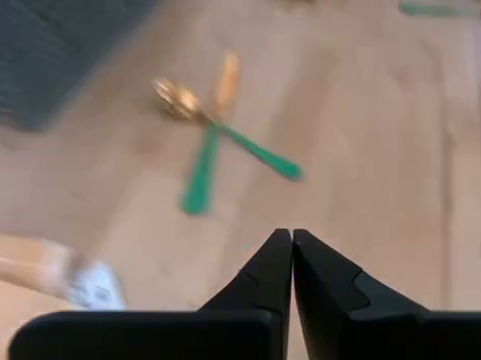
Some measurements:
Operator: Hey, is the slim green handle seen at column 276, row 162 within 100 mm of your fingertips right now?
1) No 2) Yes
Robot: 1
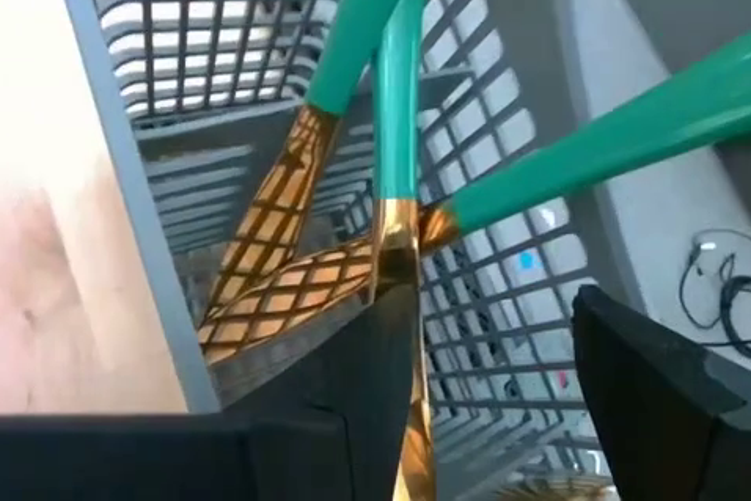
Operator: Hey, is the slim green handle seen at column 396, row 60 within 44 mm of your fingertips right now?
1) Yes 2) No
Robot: 2
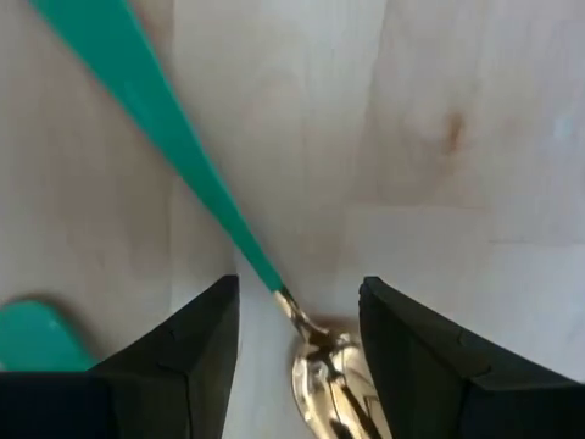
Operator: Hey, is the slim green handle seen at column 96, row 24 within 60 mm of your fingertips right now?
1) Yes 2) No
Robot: 2
